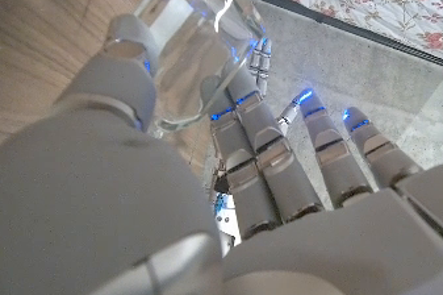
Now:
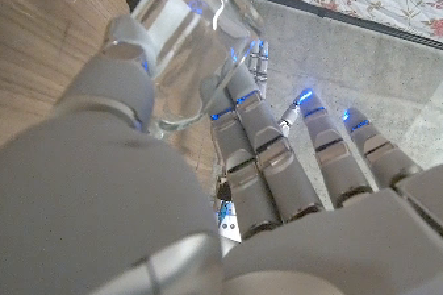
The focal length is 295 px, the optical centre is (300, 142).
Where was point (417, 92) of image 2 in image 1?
[409, 102]
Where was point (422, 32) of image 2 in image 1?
[416, 44]
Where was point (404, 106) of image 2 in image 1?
[396, 114]
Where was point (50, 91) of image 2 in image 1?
[67, 64]
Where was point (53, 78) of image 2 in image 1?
[70, 51]
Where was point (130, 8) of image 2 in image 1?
out of view
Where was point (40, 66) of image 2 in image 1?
[60, 37]
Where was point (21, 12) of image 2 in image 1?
out of view
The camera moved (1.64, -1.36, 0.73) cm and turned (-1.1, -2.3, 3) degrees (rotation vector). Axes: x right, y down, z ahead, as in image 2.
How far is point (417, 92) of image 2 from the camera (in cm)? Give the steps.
In image 1: (409, 102)
Lens distortion: small, but non-square pixels can throw off triangulation
Estimated depth: about 108.5 cm
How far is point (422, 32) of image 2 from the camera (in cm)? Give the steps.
In image 1: (416, 44)
Lens distortion: small, but non-square pixels can throw off triangulation
Estimated depth: about 99.8 cm
